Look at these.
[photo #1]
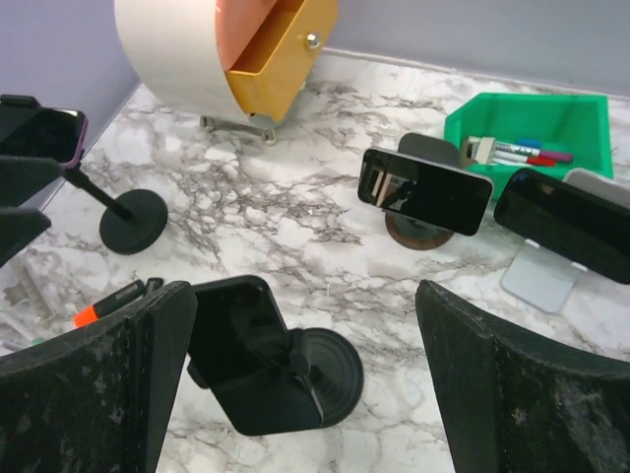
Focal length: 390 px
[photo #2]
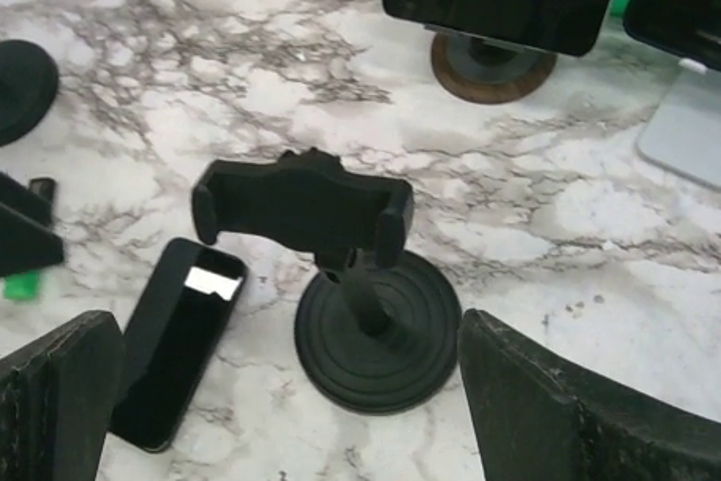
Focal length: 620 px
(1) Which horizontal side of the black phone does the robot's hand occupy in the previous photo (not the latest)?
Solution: left
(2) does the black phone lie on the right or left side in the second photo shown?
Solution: left
